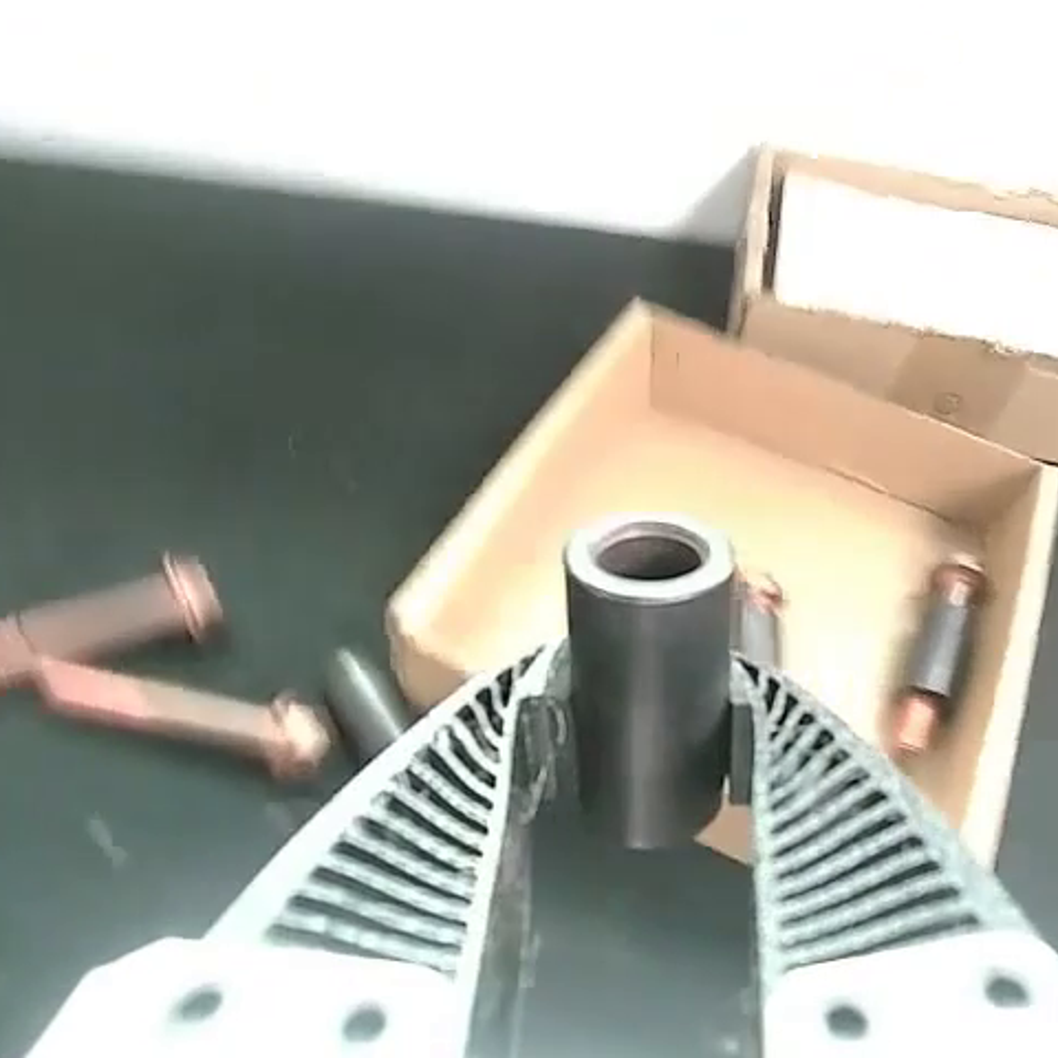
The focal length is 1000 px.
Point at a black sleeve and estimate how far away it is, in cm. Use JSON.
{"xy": [651, 638], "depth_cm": 11.0}
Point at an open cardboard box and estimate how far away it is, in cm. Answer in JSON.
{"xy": [1008, 629], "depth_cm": 28.9}
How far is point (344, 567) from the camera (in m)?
0.32
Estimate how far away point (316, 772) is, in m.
0.27
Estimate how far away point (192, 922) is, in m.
0.25
